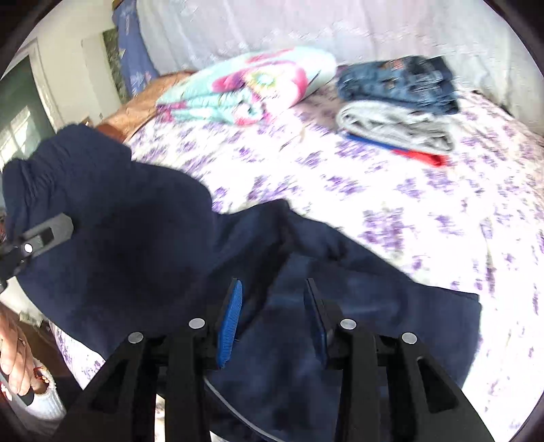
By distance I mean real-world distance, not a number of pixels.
Q1. Distance of pixel (x=313, y=106) relative to pixel (x=322, y=205)? Roughly is fine.
A1. About 36 cm.

Q2. From this vantage point, how far off is pixel (x=271, y=340)? Roughly is fine.
A2. About 16 cm.

Q3. Checking: how far is pixel (x=271, y=340) from pixel (x=299, y=284)? Roughly is fine.
A3. About 6 cm.

Q4. Tell me the distance from the viewpoint to pixel (x=313, y=106). Roughly is fine.
A4. About 47 cm.

Q5. Can you tell how far pixel (x=234, y=136) is from the camera? Roughly is fine.
A5. About 39 cm.

